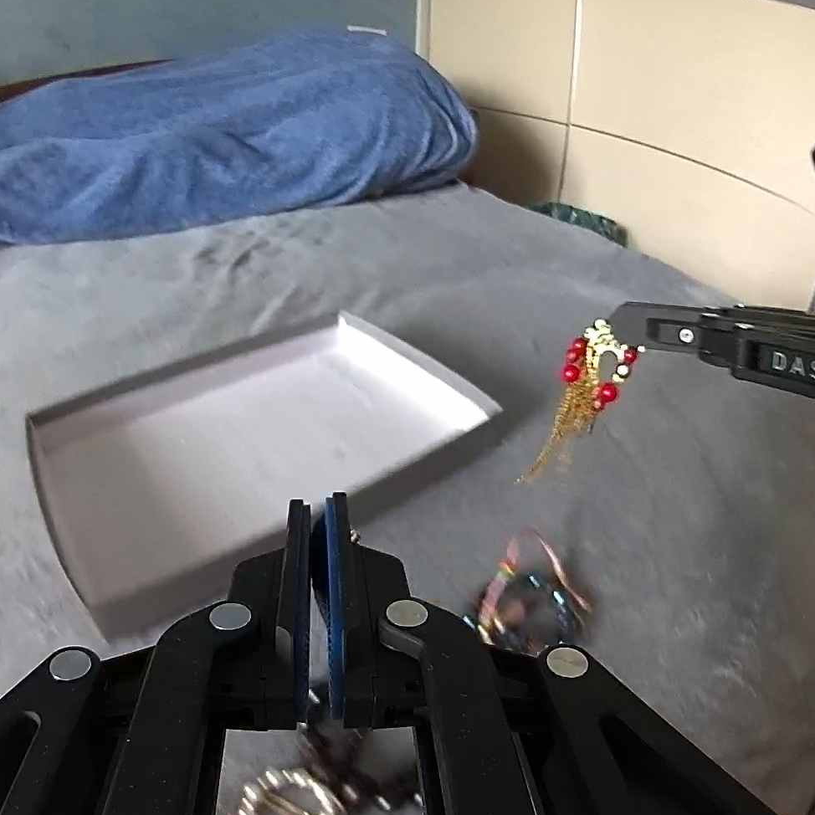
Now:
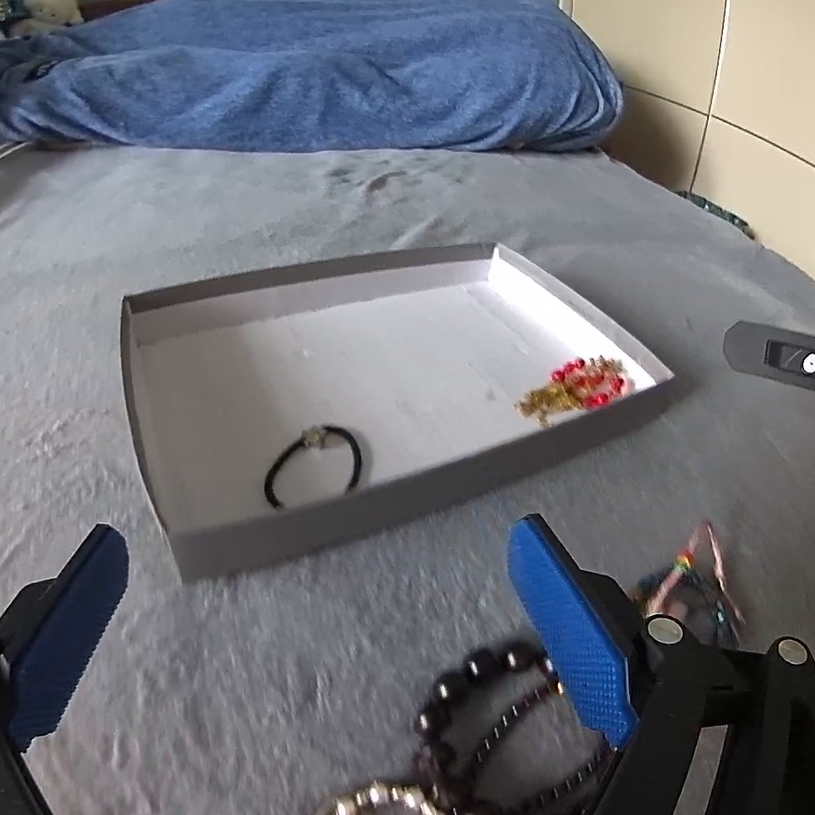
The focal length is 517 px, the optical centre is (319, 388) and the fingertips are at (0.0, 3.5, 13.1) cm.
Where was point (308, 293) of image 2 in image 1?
[180, 386]
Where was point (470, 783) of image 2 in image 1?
[349, 764]
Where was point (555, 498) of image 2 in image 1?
[398, 532]
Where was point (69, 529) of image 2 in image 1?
[14, 613]
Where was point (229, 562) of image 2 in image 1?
[138, 620]
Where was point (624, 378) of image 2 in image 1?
[459, 417]
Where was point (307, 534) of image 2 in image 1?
[189, 589]
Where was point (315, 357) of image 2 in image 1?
[189, 443]
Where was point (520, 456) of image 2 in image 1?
[367, 501]
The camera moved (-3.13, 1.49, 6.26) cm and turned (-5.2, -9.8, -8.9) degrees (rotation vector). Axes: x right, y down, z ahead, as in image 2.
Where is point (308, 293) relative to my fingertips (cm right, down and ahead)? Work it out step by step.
Same point in image 1: (180, 386)
Lens distortion: too large to triangulate
Depth by eye ≈ 35.6 cm
Right of the camera = (x − centre x) × depth / focal length = (308 − 319) × 35.6 / 517 = -0.8 cm
Down from the camera = (y − centre y) × depth / focal length = (293 − 388) × 35.6 / 517 = -6.5 cm
From the fingertips = (right, down, depth) − fingertips = (-0.8, -6.5, 35.6) − (0.0, 3.5, 13.1) = (-0.8, -10.0, 22.5) cm
Between the fingers? no
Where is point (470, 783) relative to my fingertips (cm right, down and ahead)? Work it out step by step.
Same point in image 1: (349, 764)
Lens distortion: too large to triangulate
Depth by eye ≈ 13.2 cm
Right of the camera ≈ 5.1 cm
Down from the camera ≈ 13.5 cm
From the fingertips = (right, down, depth) − fingertips = (5.1, 13.5, 13.2) − (0.0, 3.5, 13.1) = (5.1, 10.0, 0.1) cm
Between the fingers? no
